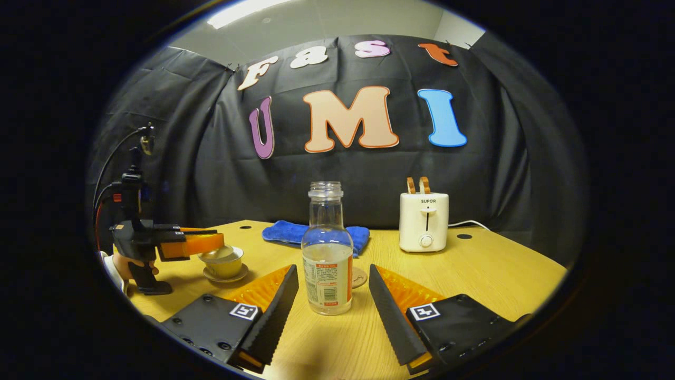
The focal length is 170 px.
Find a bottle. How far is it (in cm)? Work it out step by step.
Pixel: (327, 244)
Endpoints: (301, 248), (353, 248)
Size in pixels = 353 - 301 = 52 px
True size: about 5.5 cm
Depth = focal length * true size / size in pixels = 170 * 5.5 / 52 = 18.0 cm
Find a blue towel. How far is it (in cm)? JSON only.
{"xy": [285, 233], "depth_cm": 49.7}
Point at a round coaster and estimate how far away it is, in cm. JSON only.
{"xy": [359, 276], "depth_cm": 28.1}
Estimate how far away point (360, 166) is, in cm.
64.0
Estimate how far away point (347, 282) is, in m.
0.17
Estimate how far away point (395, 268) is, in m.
0.31
